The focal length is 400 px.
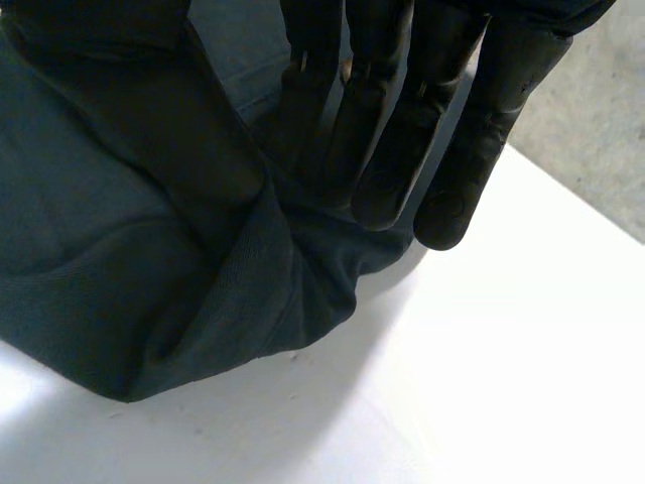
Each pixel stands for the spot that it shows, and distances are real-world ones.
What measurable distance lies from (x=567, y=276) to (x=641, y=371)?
8.2cm

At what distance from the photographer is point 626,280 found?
0.388 metres

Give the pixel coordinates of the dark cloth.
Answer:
(122, 292)

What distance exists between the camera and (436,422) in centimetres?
16.6

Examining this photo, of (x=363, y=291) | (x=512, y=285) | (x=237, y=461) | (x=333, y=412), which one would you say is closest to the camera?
(x=237, y=461)

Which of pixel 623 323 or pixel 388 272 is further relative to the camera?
pixel 623 323

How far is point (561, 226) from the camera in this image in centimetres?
41.1

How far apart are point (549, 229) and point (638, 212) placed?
10.05 inches

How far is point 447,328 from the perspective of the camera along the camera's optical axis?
209 mm

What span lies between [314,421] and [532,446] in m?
0.112

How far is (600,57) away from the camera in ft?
1.637

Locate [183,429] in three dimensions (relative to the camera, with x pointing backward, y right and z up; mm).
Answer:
(-121, -41, -58)

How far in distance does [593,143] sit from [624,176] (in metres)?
0.060

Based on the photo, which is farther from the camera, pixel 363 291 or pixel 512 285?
pixel 512 285

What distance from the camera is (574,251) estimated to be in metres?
0.377

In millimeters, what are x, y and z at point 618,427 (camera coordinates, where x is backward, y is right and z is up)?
(-218, 166, -104)

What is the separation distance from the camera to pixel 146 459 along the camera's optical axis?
11.1 centimetres

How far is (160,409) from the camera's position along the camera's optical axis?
12.1 centimetres
